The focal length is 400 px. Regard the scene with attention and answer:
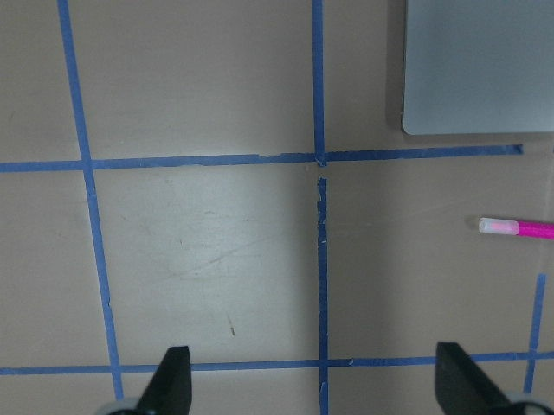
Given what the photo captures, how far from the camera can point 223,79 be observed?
15.61 inches

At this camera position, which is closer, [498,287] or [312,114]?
[312,114]

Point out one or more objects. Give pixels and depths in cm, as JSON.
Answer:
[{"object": "pen", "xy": [516, 228], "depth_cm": 41.9}]

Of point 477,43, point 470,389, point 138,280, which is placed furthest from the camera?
point 138,280

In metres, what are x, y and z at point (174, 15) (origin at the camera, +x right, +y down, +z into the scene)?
(-0.100, -0.185, 0.383)

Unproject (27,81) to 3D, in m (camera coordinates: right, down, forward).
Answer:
(-0.250, -0.126, 0.396)

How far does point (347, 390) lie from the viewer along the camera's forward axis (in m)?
0.477

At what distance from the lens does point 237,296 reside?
449mm

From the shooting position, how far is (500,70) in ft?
1.277

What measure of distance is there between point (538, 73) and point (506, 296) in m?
0.239

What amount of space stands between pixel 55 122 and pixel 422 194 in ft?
1.261

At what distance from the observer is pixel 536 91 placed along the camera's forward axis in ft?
1.292

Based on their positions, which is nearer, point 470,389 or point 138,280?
point 470,389

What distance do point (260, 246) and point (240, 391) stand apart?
0.182 m

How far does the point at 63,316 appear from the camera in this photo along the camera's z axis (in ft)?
1.491

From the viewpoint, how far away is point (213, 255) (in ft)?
1.438

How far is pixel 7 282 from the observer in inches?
17.51

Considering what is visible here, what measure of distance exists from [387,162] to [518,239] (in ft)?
0.559
